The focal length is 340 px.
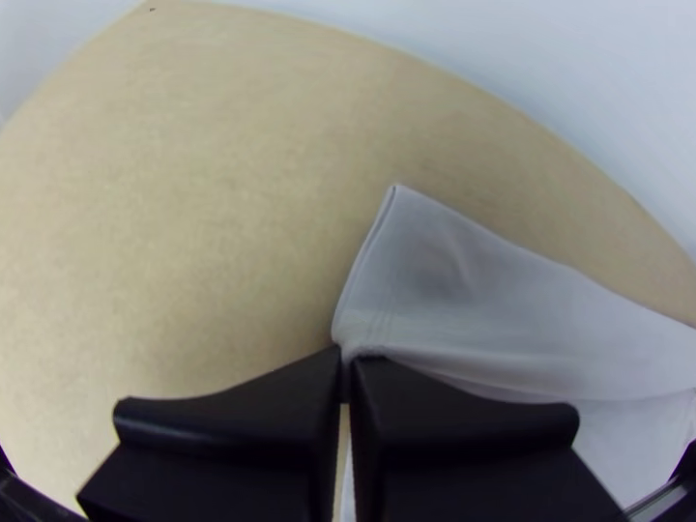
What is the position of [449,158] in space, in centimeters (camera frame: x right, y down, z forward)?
(6.3, -6.4, 19.5)

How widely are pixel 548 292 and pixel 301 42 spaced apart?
24.1cm

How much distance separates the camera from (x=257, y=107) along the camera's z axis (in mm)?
169

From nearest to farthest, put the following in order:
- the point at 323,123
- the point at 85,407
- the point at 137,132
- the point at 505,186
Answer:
the point at 85,407, the point at 137,132, the point at 323,123, the point at 505,186

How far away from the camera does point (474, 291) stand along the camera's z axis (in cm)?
16.1

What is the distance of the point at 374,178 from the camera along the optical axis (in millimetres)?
170

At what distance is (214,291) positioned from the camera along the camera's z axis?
124 millimetres

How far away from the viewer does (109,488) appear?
0.089ft

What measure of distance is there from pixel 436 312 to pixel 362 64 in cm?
18.2

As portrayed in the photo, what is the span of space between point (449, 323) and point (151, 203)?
14.9cm

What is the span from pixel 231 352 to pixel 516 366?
0.138 m

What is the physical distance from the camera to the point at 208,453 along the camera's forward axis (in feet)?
0.121

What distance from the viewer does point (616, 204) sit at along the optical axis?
26.1 cm

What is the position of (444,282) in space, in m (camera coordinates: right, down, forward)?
(0.046, 0.010, 0.157)

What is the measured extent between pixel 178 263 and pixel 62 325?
0.198 ft

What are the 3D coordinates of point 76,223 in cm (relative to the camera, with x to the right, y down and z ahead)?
(-12.4, -1.7, 11.5)

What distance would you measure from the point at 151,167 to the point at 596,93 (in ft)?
1.255

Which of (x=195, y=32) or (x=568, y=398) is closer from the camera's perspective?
(x=568, y=398)

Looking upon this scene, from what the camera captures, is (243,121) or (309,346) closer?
(309,346)

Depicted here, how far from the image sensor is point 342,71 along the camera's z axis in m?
0.204

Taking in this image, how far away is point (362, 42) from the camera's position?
0.755ft

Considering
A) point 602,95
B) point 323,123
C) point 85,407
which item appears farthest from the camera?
point 602,95
